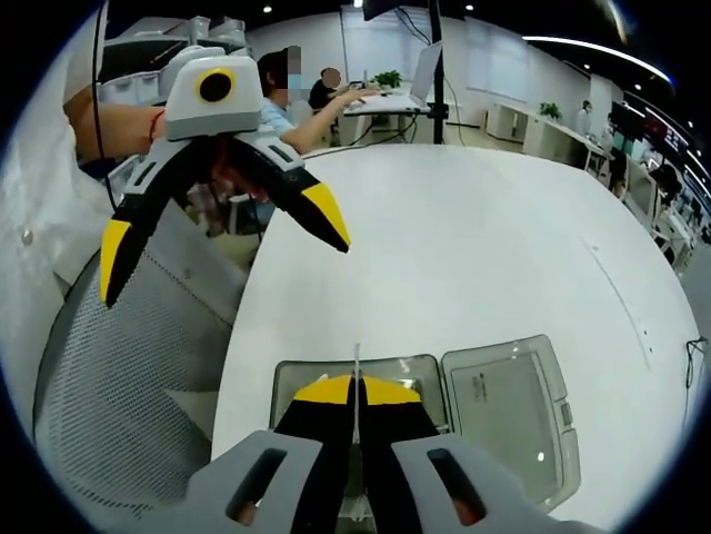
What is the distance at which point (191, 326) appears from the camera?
0.21 metres

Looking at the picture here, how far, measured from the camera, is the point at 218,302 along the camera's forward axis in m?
0.25

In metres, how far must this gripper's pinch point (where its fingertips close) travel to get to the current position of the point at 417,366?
0.05

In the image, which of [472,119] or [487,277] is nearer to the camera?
[487,277]

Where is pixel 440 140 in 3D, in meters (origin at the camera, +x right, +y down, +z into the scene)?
(0.318, -0.497, 0.749)

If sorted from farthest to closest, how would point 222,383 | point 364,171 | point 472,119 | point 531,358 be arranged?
point 472,119, point 364,171, point 222,383, point 531,358

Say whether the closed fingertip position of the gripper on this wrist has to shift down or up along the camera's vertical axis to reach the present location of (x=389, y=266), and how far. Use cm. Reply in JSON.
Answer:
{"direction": "up", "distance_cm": 6.9}

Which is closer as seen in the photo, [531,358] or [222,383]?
[531,358]

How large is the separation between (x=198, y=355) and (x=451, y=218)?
386mm

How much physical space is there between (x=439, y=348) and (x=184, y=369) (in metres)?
0.26

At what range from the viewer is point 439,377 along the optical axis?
0.14 m

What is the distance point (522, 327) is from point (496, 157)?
22.65 inches

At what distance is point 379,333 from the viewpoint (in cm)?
21.6

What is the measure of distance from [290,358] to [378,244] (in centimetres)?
17.9

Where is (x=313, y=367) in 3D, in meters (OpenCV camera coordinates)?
(-0.030, 0.067, 0.154)

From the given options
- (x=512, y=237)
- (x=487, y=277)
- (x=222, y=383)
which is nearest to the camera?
(x=222, y=383)

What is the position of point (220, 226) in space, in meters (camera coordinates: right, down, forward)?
(-0.615, -0.208, 0.926)

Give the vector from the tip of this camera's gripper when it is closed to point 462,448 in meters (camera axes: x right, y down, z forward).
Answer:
(0.026, -0.011, -0.078)

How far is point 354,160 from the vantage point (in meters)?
0.52

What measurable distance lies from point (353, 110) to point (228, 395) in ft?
2.42

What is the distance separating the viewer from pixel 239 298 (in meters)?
0.27

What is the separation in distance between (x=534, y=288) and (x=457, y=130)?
173.54 inches

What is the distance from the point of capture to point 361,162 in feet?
1.66

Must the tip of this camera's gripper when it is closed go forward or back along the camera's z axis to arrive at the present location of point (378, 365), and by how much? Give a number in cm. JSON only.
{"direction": "forward", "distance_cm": 2.7}

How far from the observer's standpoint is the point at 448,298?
23.6 centimetres

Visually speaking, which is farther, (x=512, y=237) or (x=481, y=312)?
(x=512, y=237)

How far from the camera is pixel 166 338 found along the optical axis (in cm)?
17.8
